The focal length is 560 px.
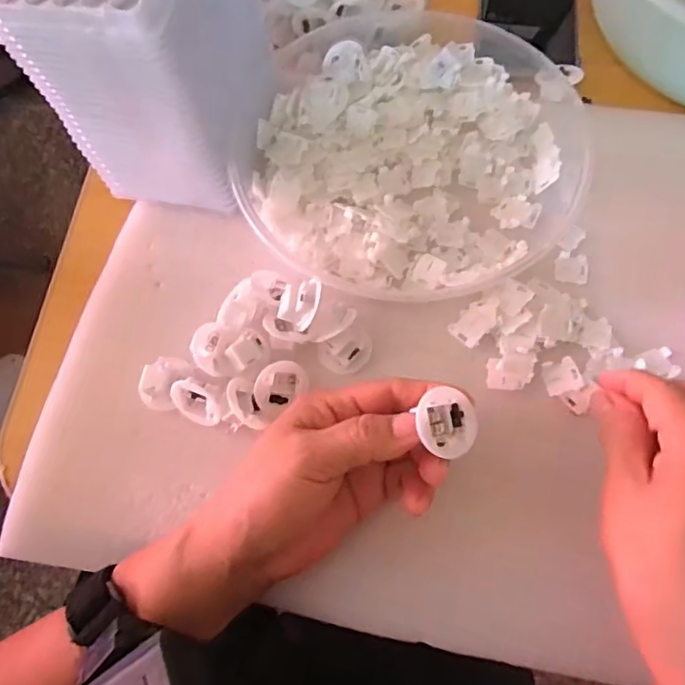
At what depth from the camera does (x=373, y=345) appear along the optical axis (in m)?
0.349

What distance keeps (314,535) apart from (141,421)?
0.128 metres

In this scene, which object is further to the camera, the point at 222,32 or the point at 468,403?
the point at 222,32

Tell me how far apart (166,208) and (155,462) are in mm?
187

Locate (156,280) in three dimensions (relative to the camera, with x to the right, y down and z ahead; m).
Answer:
(-0.123, -0.041, 0.373)

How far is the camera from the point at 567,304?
1.132 ft

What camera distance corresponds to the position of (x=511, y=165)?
391 millimetres

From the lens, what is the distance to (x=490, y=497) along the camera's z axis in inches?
12.64

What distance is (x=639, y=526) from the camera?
241 millimetres

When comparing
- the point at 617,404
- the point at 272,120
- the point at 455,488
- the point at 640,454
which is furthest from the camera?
the point at 272,120

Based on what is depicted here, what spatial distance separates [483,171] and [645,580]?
0.265 m

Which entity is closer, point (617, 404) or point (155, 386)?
point (617, 404)

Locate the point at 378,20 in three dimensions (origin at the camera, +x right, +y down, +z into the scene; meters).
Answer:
(0.027, -0.244, 0.427)

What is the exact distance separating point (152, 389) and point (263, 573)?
122 millimetres

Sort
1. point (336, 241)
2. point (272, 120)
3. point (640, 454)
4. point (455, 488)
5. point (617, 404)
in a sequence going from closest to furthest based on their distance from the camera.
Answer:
point (640, 454) → point (617, 404) → point (455, 488) → point (336, 241) → point (272, 120)

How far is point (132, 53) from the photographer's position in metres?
0.286

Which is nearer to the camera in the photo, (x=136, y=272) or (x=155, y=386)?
(x=155, y=386)

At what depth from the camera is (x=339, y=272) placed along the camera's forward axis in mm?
356

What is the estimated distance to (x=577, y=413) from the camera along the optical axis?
12.75 inches

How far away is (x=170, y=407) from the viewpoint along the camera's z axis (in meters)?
0.338

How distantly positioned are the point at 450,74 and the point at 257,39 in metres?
0.136

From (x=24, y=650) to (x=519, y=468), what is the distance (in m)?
0.272

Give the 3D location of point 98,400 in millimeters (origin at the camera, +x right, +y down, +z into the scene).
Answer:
(-146, 34, 337)
